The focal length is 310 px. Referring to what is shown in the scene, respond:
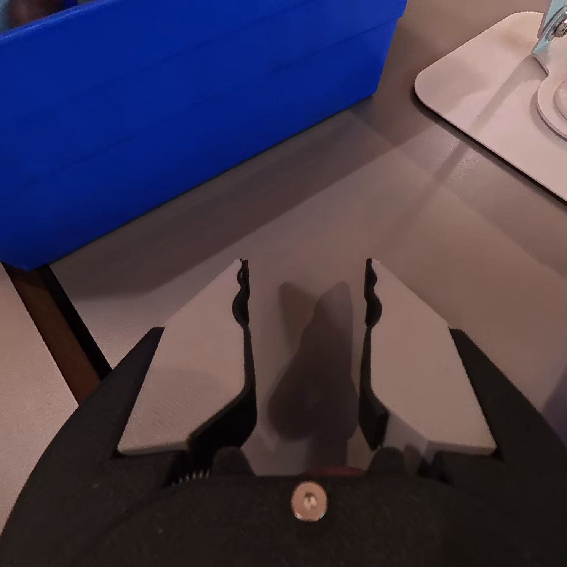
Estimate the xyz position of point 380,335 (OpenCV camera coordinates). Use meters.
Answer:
(0.029, 0.015, 0.087)

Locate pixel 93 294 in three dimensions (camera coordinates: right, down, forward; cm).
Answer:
(-10.7, 0.7, 18.5)

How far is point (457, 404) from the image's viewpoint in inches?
2.59

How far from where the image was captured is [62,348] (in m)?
0.174

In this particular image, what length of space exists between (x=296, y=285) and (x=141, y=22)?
128 millimetres

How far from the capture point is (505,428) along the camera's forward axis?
0.198 ft

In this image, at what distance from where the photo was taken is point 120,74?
0.132 m

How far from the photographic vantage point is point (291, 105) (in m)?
0.197

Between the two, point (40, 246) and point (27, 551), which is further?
point (40, 246)

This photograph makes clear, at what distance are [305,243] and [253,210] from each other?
0.042m

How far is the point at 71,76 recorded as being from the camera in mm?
123

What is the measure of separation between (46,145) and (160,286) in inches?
3.14

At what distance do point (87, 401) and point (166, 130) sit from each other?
0.455ft

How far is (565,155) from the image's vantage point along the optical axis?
194 millimetres

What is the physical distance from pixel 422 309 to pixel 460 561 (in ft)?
0.220

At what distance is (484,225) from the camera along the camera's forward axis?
182 mm

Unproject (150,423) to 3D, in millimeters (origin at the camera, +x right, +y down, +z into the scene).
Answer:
(-28, 30, 67)

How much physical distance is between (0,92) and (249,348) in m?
0.125

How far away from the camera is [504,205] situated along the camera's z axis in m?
0.186
